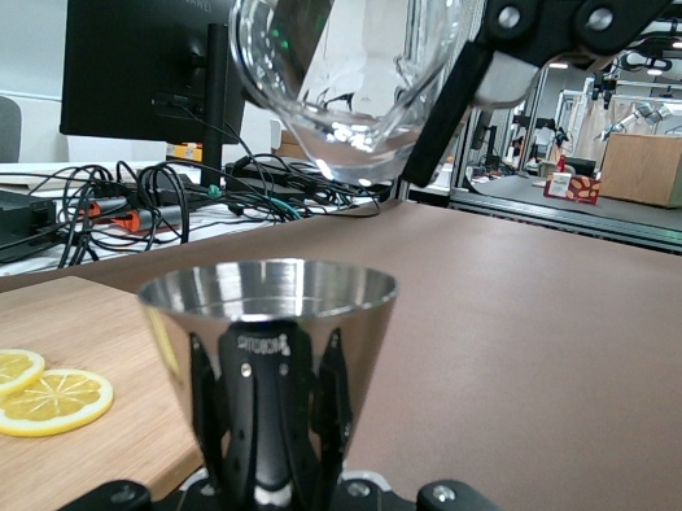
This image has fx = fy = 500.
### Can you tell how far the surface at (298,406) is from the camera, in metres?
0.086 m from the camera.

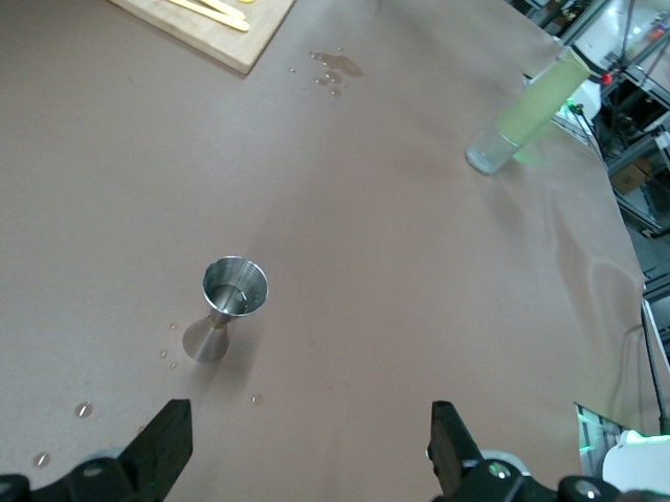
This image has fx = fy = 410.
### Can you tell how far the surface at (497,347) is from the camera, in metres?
0.541 m from the camera.

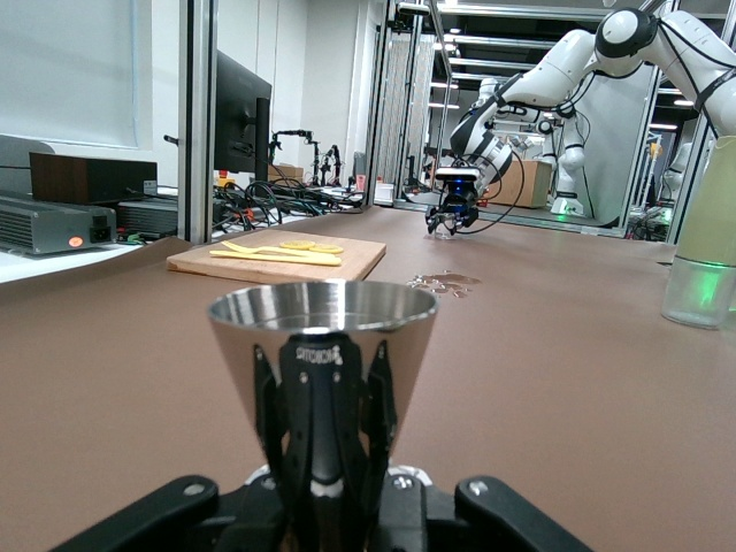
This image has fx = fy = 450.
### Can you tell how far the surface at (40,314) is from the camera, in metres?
0.383 m from the camera.

